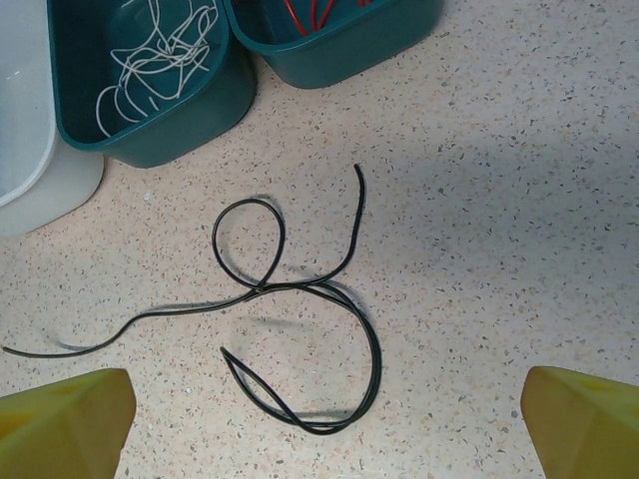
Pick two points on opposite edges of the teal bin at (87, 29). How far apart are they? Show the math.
True size: about 17.1 cm
Edges: (54, 83), (256, 83)
Size in pixels = 256 - 54 = 202 px
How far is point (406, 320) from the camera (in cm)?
25.3
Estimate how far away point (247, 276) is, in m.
0.30
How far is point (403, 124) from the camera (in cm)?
28.9
